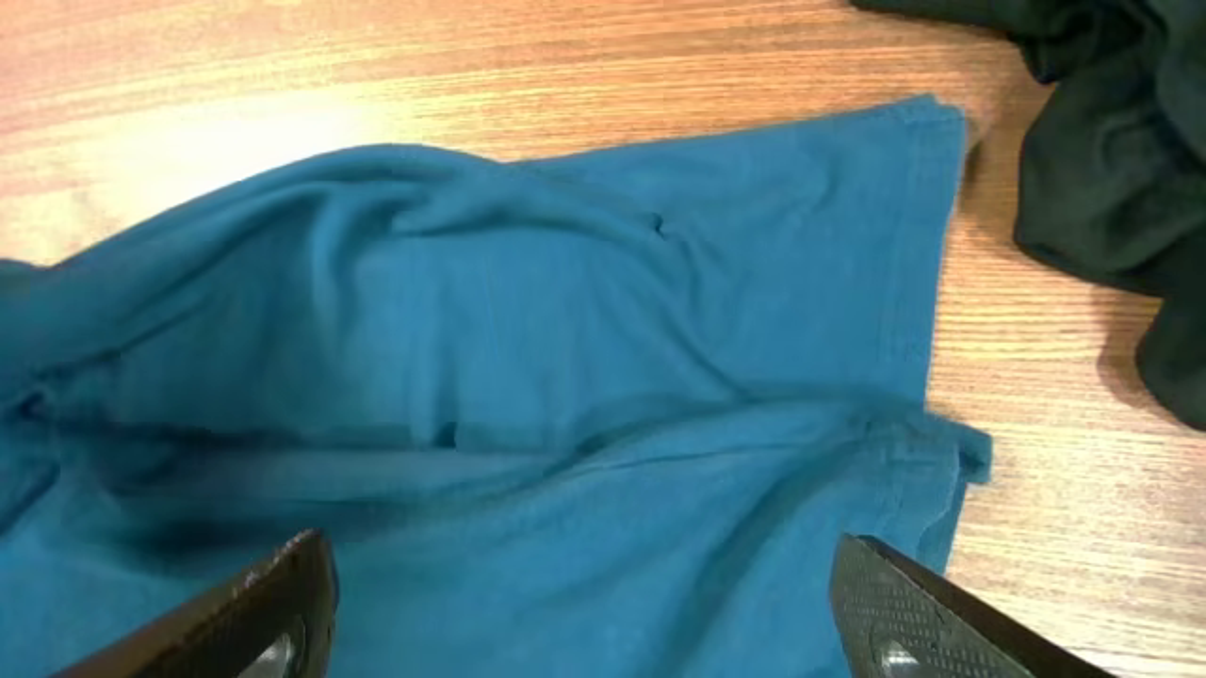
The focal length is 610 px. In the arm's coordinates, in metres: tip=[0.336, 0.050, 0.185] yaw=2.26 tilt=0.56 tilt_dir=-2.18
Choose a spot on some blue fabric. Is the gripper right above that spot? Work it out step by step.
Blue fabric: at (551, 370)
Where the gripper would land: (666, 461)
Offset right in the image ≈ -0.055 m
Offset up in the image ≈ 0.042 m
Image right, in the arm's axes = (cos(yaw), sin(yaw)) = (cos(2.26), sin(2.26)) = (-0.636, 0.772)
Image up, in the arm's axes = (-sin(yaw), cos(yaw)) = (-0.772, -0.636)
Move = offset right × image right + offset up × image up = -0.055 × (-0.636, 0.772) + 0.042 × (-0.772, -0.636) = (0.003, -0.069) m
Target = tip + move = (0.336, 0.050) + (0.003, -0.069) = (0.339, -0.019) m
Length of the move = √(0.003² + (-0.069)²) = 0.069 m
Lined up (within 0.02 m)? 0.069 ≥ 0.02, so no
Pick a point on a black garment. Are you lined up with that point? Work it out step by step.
Black garment: at (1112, 209)
Where the gripper would land: (666, 461)
Offset right in the image ≈ 0.175 m
Offset up in the image ≈ 0.101 m
Image right, in the arm's axes = (cos(yaw), sin(yaw)) = (cos(2.26), sin(2.26)) = (-0.636, 0.772)
Image up, in the arm's axes = (-sin(yaw), cos(yaw)) = (-0.772, -0.636)
Move = offset right × image right + offset up × image up = 0.175 × (-0.636, 0.772) + 0.101 × (-0.772, -0.636) = (-0.189, 0.071) m
Target = tip + move = (0.336, 0.050) + (-0.189, 0.071) = (0.147, 0.121) m
Length of the move = √((-0.189)² + 0.071²) = 0.202 m
Lined up (within 0.02 m)? 0.202 ≥ 0.02, so no
